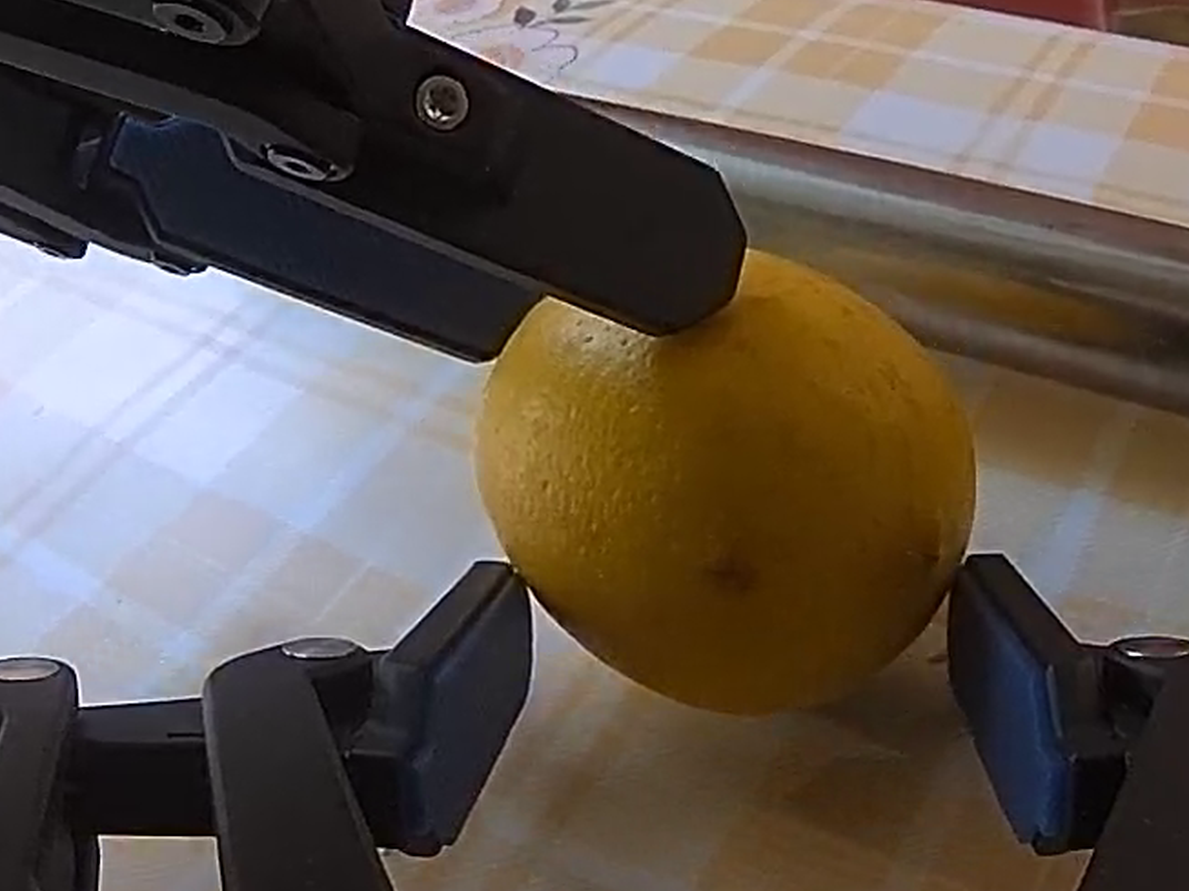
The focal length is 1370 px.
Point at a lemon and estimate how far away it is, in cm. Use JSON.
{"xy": [745, 500], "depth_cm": 12.3}
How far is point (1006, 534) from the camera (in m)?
0.188
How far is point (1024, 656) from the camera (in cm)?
10.8
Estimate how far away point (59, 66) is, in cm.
10.4
